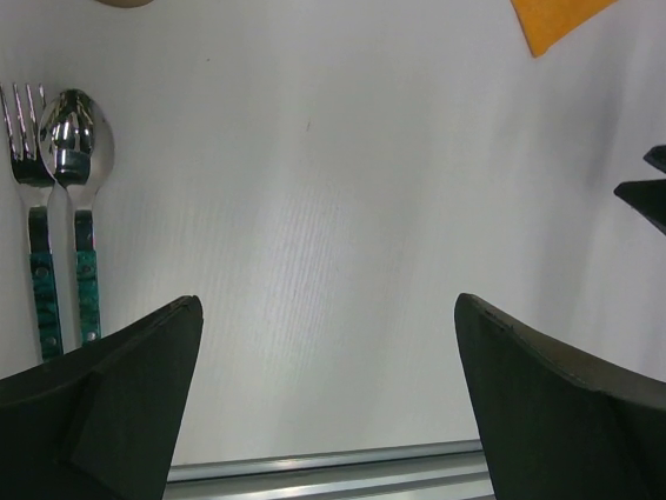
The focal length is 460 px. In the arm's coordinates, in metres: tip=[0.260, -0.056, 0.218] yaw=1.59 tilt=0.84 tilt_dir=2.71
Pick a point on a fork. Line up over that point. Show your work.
Fork: at (33, 179)
Where the gripper would land: (207, 239)
Gap right in the picture ≈ -0.103 m
Gap up in the picture ≈ 0.043 m
Picture right, in the arm's axes = (cos(yaw), sin(yaw)) = (cos(1.59), sin(1.59)) = (-0.019, 1.000)
Picture up, in the arm's axes = (-sin(yaw), cos(yaw)) = (-1.000, -0.019)
Move = gap right × picture right + gap up × picture up = -0.103 × (-0.019, 1.000) + 0.043 × (-1.000, -0.019) = (-0.041, -0.104) m
New position = tip + move = (0.260, -0.056) + (-0.041, -0.104) = (0.219, -0.160) m
Distance to move = √((-0.041)² + (-0.104)²) = 0.112 m
Lined up before moving (within 0.02 m)? 0.112 ≥ 0.02, so no
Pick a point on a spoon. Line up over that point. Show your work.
Spoon: at (75, 138)
Where the gripper would land: (207, 239)
Gap right in the picture ≈ -0.078 m
Gap up in the picture ≈ 0.067 m
Picture right, in the arm's axes = (cos(yaw), sin(yaw)) = (cos(1.59), sin(1.59)) = (-0.019, 1.000)
Picture up, in the arm's axes = (-sin(yaw), cos(yaw)) = (-1.000, -0.019)
Move = gap right × picture right + gap up × picture up = -0.078 × (-0.019, 1.000) + 0.067 × (-1.000, -0.019) = (-0.066, -0.079) m
New position = tip + move = (0.260, -0.056) + (-0.066, -0.079) = (0.194, -0.135) m
Distance to move = √((-0.066)² + (-0.079)²) = 0.103 m
Lined up before moving (within 0.02 m)? 0.103 ≥ 0.02, so no
